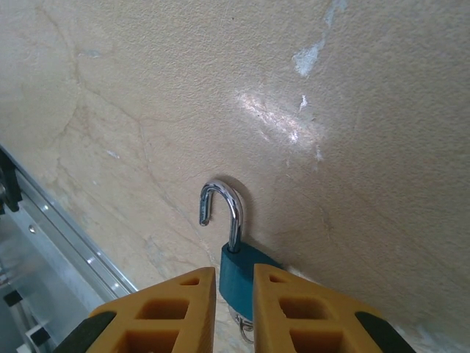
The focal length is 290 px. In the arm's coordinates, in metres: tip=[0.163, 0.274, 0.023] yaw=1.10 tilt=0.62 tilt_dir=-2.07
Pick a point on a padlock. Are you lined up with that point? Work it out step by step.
Padlock: pixel (246, 271)
Where the gripper would land if lowered straight down: (247, 266)
Offset right in the image ≈ 0.000 m
Offset up in the image ≈ -0.001 m
Image right, in the arm's axes = (cos(yaw), sin(yaw)) = (cos(1.10), sin(1.10)) = (0.454, 0.891)
Image up, in the arm's axes = (-sin(yaw), cos(yaw)) = (-0.891, 0.454)
Move = offset right · image right + offset up · image up = 0.000 · (0.454, 0.891) + (-0.001) · (-0.891, 0.454) = (0.001, 0.000) m
Goal = tip + move = (0.163, 0.274) + (0.001, 0.000) = (0.164, 0.274) m
Length of the move = √(0.001² + 0.000²) = 0.001 m
Lined up (within 0.02 m)? 0.001 < 0.02, so yes
